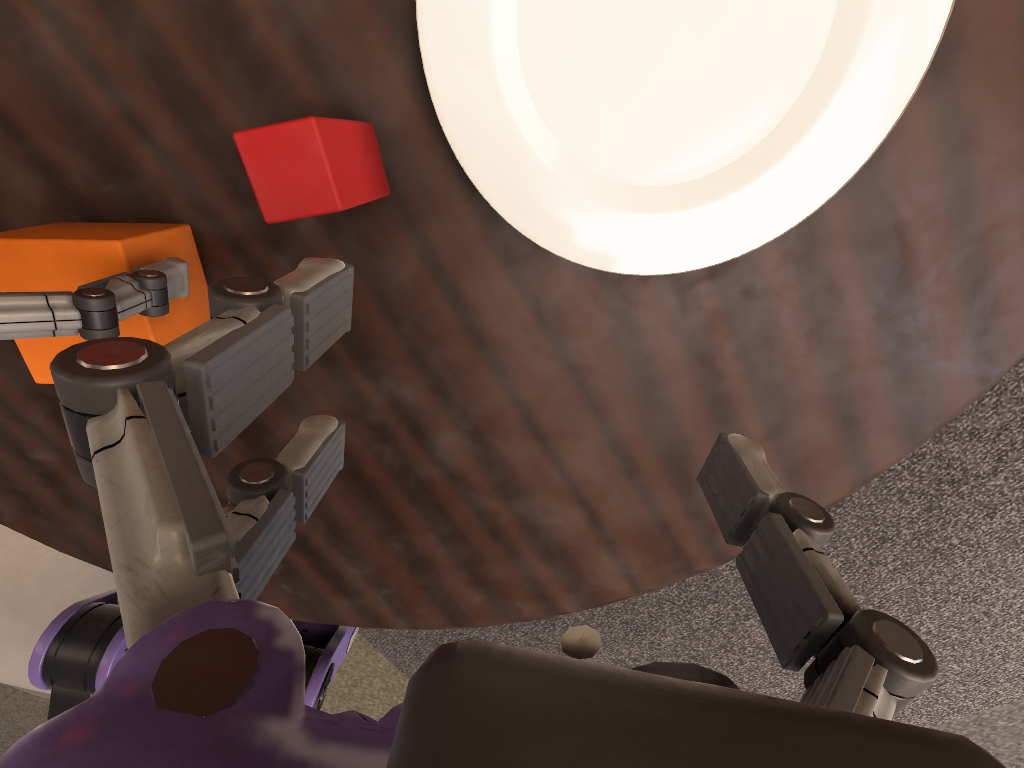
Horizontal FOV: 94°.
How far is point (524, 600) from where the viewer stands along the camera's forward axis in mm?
452

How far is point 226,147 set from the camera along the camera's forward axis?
290mm

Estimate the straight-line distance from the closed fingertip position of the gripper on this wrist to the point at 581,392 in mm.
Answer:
201

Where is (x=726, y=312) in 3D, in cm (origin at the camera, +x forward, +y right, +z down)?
(31.6, 14.1, -4.7)

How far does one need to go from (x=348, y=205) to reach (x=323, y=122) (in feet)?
0.12

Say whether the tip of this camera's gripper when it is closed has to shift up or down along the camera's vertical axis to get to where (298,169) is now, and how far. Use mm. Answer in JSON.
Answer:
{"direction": "up", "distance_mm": 110}

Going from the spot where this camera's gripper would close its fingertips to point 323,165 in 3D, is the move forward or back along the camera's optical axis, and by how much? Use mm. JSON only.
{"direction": "forward", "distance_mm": 63}

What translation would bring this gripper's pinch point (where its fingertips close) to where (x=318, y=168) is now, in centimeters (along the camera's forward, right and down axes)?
(6.4, -9.3, -11.0)

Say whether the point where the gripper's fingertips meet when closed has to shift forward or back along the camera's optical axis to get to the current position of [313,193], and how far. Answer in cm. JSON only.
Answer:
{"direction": "forward", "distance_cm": 6.9}

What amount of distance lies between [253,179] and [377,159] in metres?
0.08

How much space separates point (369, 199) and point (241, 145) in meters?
0.06

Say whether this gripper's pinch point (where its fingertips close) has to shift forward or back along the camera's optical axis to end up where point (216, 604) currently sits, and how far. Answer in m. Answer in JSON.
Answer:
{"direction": "back", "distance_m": 0.108}

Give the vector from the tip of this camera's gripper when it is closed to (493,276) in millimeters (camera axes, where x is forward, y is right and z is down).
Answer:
(162, -18, -83)

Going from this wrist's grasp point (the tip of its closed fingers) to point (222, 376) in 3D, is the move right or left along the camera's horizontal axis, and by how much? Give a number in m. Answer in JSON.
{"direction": "left", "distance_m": 0.057}

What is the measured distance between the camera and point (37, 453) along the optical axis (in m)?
0.41

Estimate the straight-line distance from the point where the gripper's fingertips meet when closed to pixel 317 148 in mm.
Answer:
161

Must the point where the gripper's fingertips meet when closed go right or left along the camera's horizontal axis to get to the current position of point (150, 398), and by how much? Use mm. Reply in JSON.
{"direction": "left", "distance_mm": 58}

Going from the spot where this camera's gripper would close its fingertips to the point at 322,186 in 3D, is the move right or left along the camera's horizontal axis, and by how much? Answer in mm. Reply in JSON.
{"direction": "left", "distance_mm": 93}

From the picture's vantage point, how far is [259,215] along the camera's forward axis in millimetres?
307

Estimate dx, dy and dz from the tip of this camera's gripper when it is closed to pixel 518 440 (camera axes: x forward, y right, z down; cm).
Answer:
(21.8, -0.1, 3.1)
